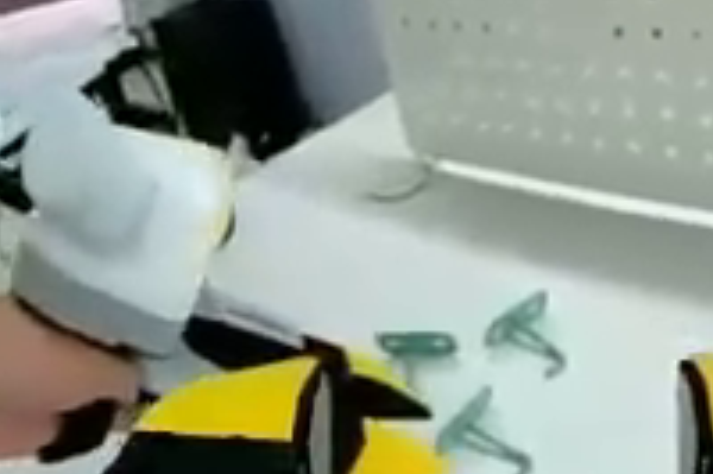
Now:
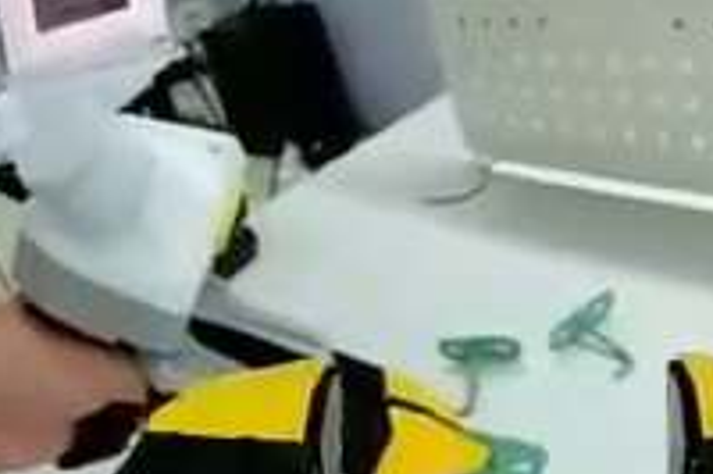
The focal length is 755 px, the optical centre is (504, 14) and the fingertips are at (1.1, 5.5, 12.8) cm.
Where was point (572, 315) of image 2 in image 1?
[506, 313]
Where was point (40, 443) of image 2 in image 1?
[24, 435]
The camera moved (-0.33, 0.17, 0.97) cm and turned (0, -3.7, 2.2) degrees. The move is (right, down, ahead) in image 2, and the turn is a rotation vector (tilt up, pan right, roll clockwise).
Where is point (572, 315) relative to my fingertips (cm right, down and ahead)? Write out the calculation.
In image 1: (506, 313)
Lens distortion: too large to triangulate
Depth by eye ≈ 36.9 cm
Right of the camera ≈ 3.5 cm
Down from the camera ≈ 15.6 cm
Offset = (right, down, depth) - fingertips = (3.5, 15.6, 36.9) - (1.1, 5.5, 12.8) = (2.4, 10.1, 24.1) cm
Would the fingertips close on that exact spot? no
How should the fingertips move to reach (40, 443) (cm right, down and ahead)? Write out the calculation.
In image 1: (24, 435)
Lens distortion: too large to triangulate
Depth by eye ≈ 19.9 cm
Right of the camera ≈ -16.5 cm
Down from the camera ≈ 15.3 cm
Offset = (right, down, depth) - fingertips = (-16.5, 15.3, 19.9) - (1.1, 5.5, 12.8) = (-17.6, 9.8, 7.1) cm
Would the fingertips close on that exact spot? no
